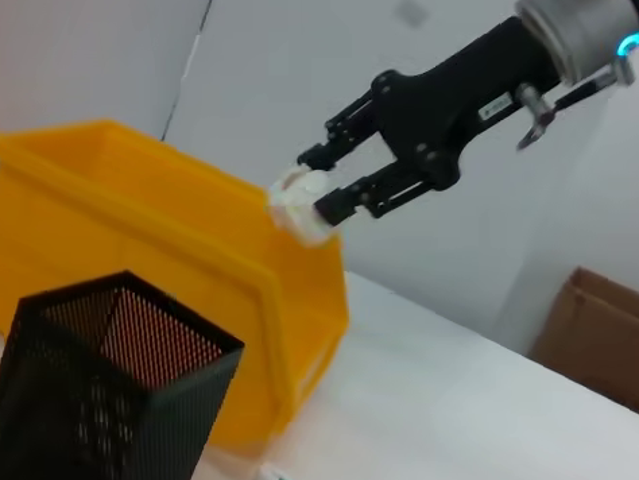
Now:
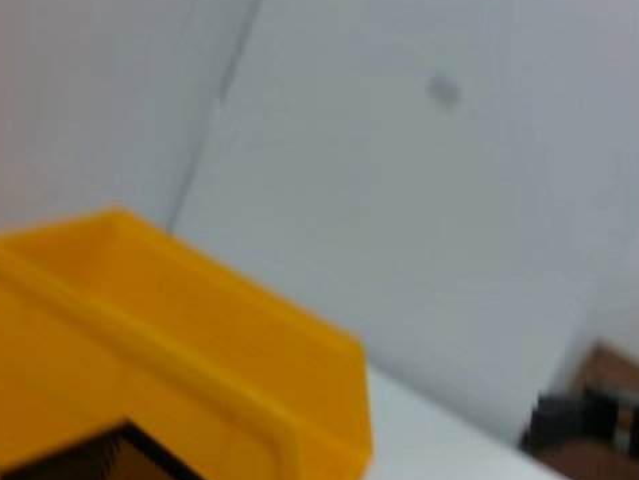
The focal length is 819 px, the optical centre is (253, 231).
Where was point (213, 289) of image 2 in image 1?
[198, 182]
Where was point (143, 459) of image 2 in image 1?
[142, 301]
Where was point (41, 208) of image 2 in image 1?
[35, 124]
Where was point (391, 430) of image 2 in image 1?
[370, 321]
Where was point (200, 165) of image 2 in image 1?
[182, 90]
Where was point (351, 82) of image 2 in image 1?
[322, 2]
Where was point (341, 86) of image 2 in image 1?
[313, 6]
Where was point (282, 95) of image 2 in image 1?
[257, 17]
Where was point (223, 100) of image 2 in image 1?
[201, 25]
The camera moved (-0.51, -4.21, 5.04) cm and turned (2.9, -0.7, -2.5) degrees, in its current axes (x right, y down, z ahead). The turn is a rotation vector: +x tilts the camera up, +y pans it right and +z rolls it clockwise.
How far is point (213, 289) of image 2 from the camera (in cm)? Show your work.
In image 1: (198, 182)
Lens distortion: small
With the camera's turn undone = (198, 182) rotated by (-2.9, 0.7, 2.5) degrees = (209, 221)
Shift in y = 221 - 289 = -68 px
Pixels from centre = 221 - 231 = -10 px
Depth = (focal length × move down - pixels from centre × move ahead) / shift = (819 × (-4.21) - (-10) × 5.04) / (-68) = (-3447.99 - (-50.4)) / (-68) = -3397.59 / (-68) = 50.0 cm
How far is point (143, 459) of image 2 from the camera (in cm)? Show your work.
In image 1: (142, 301)
Lens distortion: small
With the camera's turn undone = (142, 301) rotated by (-2.9, 0.7, 2.5) degrees = (148, 338)
Shift in y = 338 - 459 = -121 px
Pixels from centre = 338 - 231 = 107 px
Depth = (focal length × move down - pixels from centre × move ahead) / shift = (819 × (-4.21) - 107 × 5.04) / (-121) = (-3447.99 - 539.28) / (-121) = -3987.27 / (-121) = 33.0 cm
